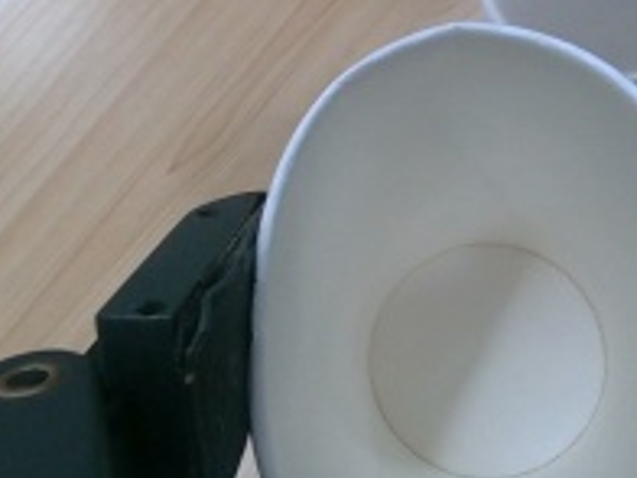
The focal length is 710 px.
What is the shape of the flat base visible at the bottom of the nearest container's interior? The base is round.
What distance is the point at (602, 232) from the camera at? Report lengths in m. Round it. 0.11 m.
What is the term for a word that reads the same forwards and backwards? Such a word is called a palindrome.
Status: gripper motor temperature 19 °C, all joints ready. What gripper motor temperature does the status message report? The reported gripper motor temperature is 19 °C.
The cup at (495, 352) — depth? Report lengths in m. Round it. 0.12 m.
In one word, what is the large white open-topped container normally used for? Drinking
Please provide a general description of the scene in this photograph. A plain white cup is seen from above, with its empty interior facing the camera, and a dark gripper finger rests against its left side. Part of another pale object is visible at the upper right. The surface beneath is light brown with a wood grain.
